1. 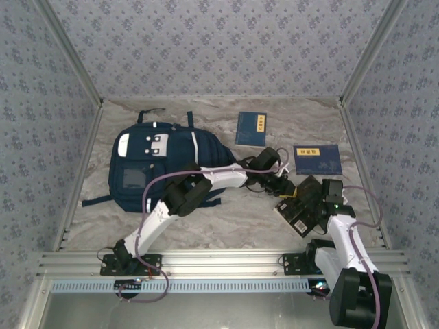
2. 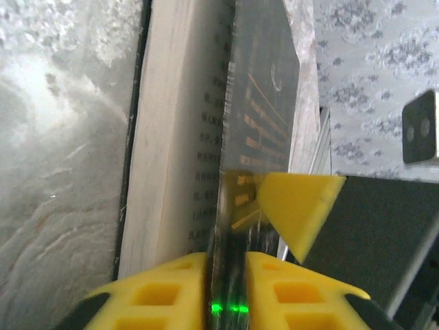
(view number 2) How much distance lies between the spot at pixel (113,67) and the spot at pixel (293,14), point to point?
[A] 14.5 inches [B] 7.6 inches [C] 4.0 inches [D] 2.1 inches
[B] 7.6 inches
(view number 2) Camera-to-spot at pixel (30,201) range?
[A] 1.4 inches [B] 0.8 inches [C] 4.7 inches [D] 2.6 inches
[D] 2.6 inches
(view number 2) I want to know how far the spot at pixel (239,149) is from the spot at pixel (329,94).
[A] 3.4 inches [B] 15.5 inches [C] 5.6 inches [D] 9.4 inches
[B] 15.5 inches
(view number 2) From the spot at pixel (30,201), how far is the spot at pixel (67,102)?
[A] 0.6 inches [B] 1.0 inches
[B] 1.0 inches
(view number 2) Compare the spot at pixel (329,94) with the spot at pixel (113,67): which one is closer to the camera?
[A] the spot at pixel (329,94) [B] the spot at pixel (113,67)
[B] the spot at pixel (113,67)
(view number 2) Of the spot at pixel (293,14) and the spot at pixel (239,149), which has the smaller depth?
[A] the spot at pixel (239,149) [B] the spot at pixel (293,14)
[A] the spot at pixel (239,149)
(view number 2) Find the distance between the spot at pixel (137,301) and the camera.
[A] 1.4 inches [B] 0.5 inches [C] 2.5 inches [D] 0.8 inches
[C] 2.5 inches
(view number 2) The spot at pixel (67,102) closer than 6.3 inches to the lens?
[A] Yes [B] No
[A] Yes
